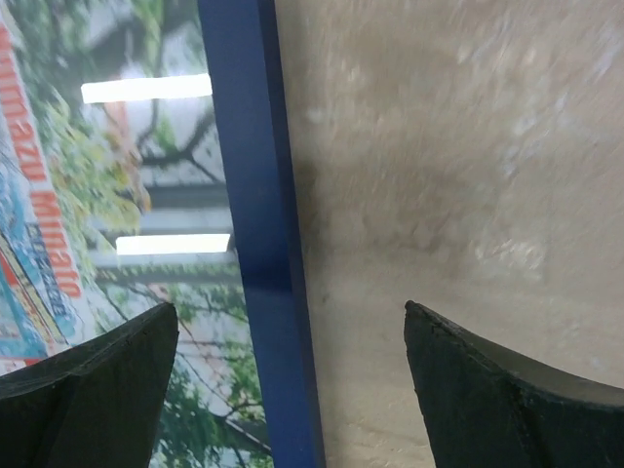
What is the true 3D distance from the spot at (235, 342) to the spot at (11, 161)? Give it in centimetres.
I'd say 12.3 cm.
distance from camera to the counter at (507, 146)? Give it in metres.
About 0.148 m.
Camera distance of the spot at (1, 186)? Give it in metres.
It's roughly 0.179 m from the lens.
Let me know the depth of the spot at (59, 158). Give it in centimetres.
Looks like 16.8 cm.
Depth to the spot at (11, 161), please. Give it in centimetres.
Depth: 17.3 cm.
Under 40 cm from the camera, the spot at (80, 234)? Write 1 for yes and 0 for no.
1
